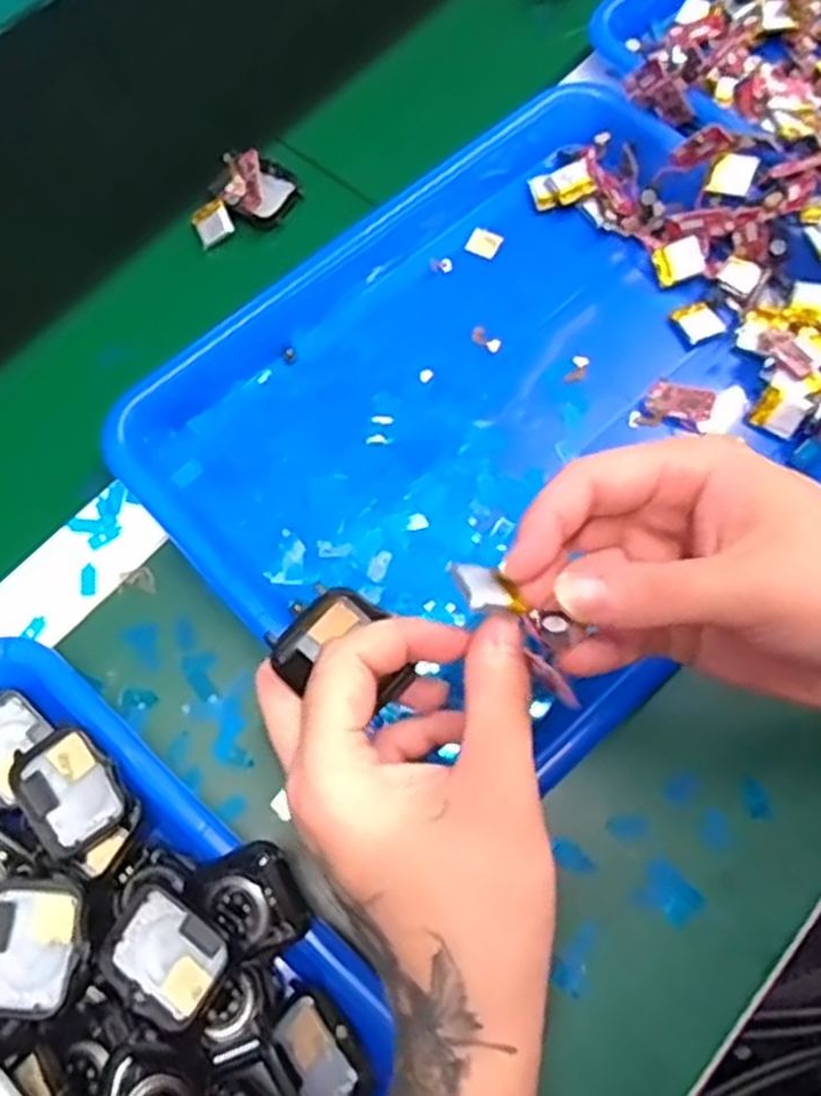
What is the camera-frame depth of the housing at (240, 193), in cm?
46.9
